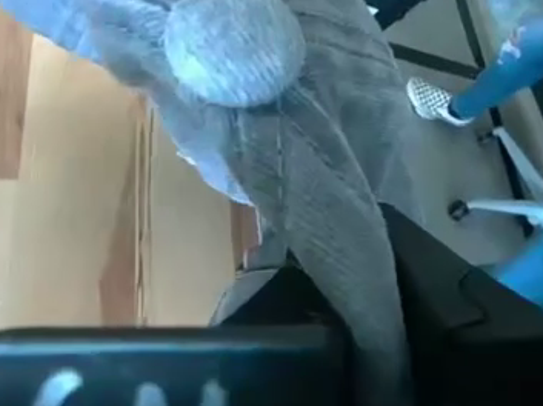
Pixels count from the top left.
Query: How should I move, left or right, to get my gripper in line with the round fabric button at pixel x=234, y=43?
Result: Left.
